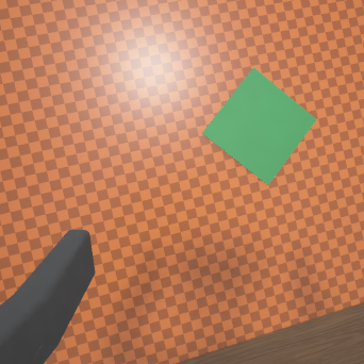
Input: Still short of the tile seen at (x=260, y=126) after the jaws advance 6.8 centimeters straight ahead?
Options: No | Yes
Output: Yes
Input: Which way must you shift to be aligned with the tile seen at (x=260, y=126): left or right?
Options: left | right
Output: right
